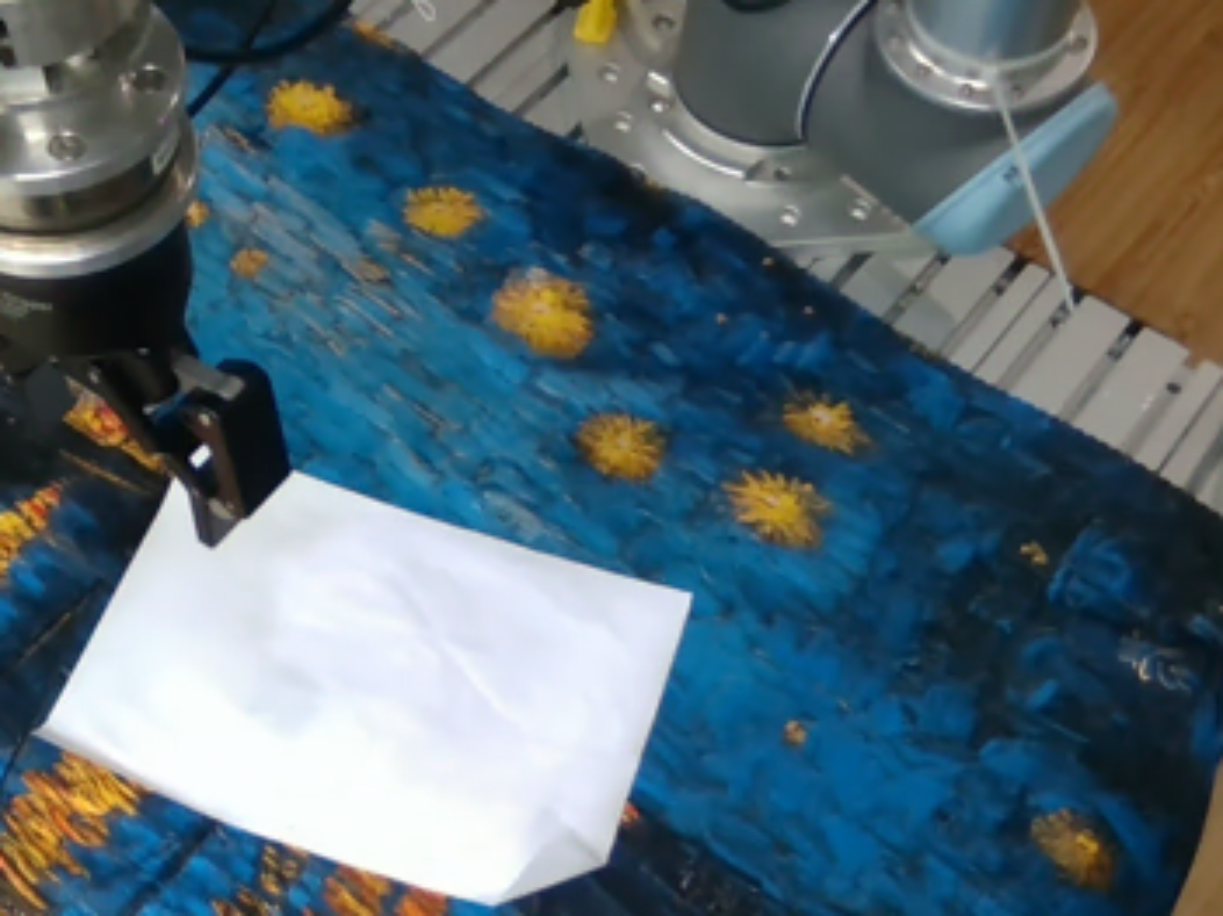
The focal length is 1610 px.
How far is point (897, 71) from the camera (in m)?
0.84
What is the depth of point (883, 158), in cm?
89.5
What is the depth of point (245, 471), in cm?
58.5
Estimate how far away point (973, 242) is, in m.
0.89
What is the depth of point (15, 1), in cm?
42.2
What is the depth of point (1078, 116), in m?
0.84
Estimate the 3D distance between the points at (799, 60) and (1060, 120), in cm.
15.0
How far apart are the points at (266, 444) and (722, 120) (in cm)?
53.7
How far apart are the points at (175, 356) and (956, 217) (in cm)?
51.1
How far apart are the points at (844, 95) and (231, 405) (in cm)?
51.1
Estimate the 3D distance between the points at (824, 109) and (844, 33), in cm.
4.2
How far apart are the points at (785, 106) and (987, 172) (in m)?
0.14
